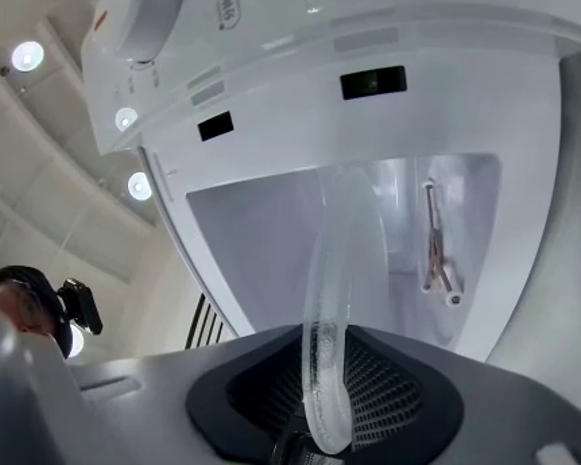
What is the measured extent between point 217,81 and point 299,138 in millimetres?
51

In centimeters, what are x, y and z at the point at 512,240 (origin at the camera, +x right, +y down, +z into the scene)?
(10.1, 0.4, 5.9)

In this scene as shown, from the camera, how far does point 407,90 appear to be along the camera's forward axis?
56 millimetres

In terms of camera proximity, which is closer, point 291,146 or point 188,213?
point 291,146

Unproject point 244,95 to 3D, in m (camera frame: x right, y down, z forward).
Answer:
(-0.023, -0.061, 0.082)

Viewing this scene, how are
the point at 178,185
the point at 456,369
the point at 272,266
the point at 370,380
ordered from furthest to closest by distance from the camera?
the point at 272,266
the point at 178,185
the point at 370,380
the point at 456,369

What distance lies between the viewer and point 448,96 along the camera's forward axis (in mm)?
50

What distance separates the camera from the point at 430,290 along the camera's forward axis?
23.6 centimetres

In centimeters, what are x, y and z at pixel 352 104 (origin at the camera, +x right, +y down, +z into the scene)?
(2.1, -4.9, 6.7)

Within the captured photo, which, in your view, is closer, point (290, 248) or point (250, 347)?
point (250, 347)

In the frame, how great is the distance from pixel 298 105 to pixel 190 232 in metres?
0.113

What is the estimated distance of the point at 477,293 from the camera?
0.260 ft

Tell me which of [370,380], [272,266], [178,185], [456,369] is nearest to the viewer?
[456,369]

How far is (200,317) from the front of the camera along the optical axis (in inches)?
107.65

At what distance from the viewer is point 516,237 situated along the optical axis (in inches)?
2.27

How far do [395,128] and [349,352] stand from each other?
0.353 ft

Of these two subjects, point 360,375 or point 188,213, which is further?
point 188,213

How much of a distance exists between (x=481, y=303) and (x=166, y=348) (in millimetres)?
3703

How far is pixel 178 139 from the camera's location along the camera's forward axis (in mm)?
110

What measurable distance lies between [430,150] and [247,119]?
80 millimetres

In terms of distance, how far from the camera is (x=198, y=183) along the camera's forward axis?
0.119m

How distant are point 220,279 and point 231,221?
0.150 feet

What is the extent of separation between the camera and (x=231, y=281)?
0.162 meters
